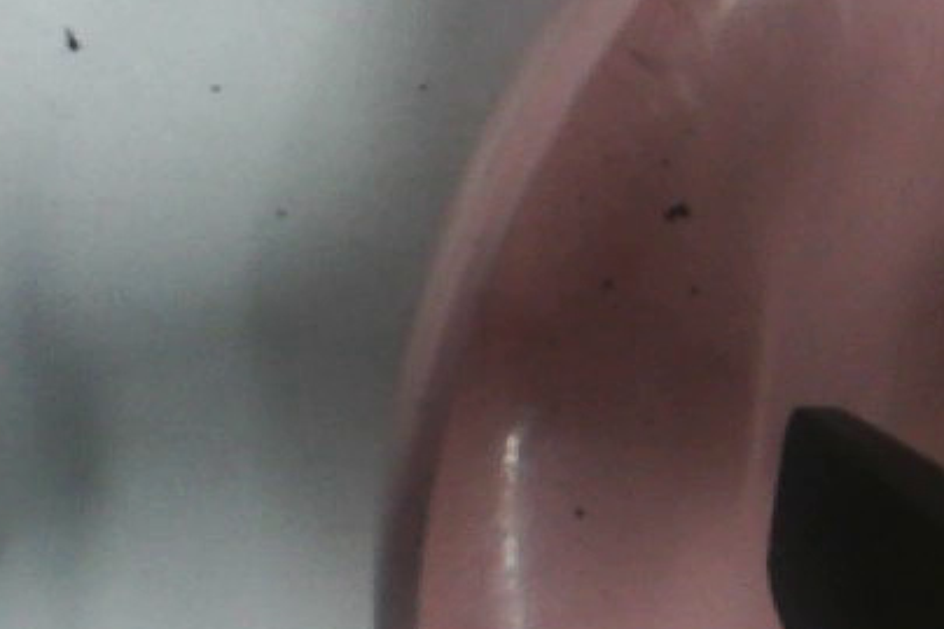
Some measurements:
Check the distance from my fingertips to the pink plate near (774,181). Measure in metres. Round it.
0.06
